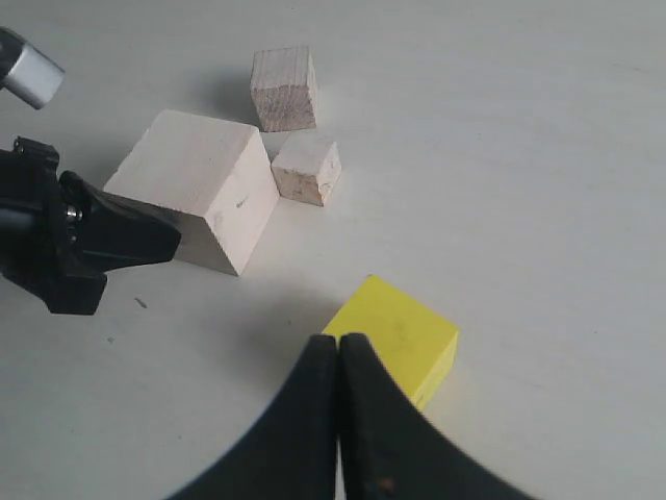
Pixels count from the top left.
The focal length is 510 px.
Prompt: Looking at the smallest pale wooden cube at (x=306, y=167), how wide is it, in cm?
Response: About 5.1 centimetres

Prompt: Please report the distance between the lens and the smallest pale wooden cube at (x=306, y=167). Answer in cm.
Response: About 38.2 centimetres

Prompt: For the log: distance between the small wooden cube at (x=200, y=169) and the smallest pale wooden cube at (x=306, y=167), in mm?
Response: About 80 millimetres

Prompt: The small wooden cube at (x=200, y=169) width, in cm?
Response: About 10.8 centimetres

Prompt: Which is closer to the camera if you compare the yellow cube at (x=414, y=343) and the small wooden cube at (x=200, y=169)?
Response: The yellow cube

